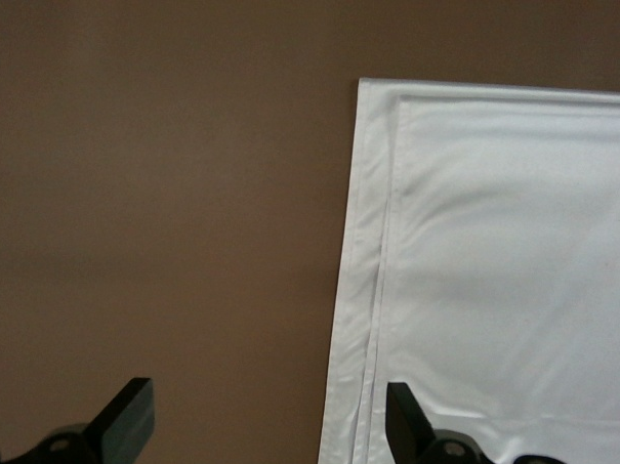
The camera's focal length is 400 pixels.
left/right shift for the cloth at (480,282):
21 centimeters right
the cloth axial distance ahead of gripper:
27 centimeters
